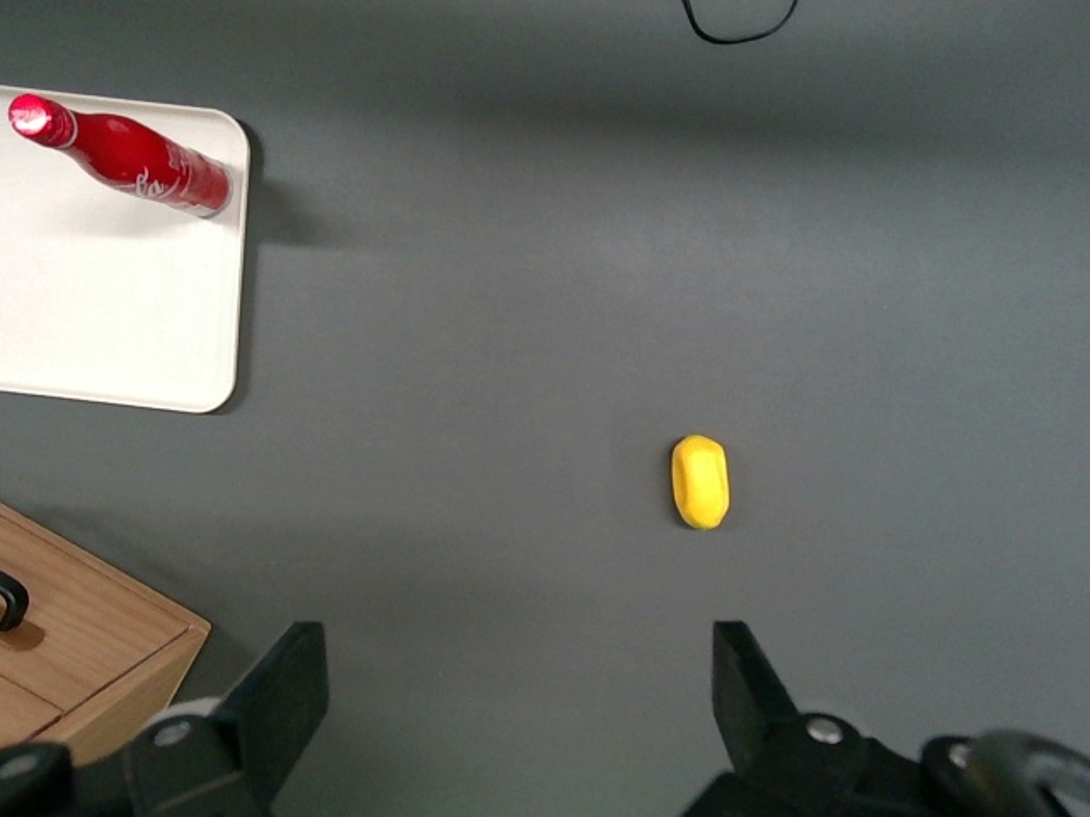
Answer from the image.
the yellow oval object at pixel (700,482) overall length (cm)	8
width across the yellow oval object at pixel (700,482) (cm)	5
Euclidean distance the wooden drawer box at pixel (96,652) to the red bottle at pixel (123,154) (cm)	38
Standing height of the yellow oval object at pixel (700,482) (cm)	5
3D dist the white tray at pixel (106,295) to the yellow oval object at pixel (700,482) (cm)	56
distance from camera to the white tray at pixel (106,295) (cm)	59
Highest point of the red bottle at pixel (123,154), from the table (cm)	18
